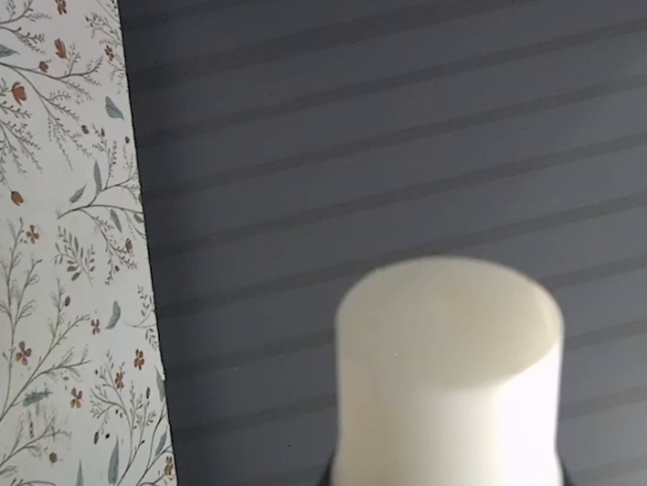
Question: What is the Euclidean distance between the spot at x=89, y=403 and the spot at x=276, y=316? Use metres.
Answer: About 0.191 m.

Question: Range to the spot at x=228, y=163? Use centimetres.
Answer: Roughly 67.6 cm.

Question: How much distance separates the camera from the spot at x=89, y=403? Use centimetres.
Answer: Around 52.0 cm.

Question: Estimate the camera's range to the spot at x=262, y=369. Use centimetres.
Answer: It's roughly 66.0 cm from the lens.

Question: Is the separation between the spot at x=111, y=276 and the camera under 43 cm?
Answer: no

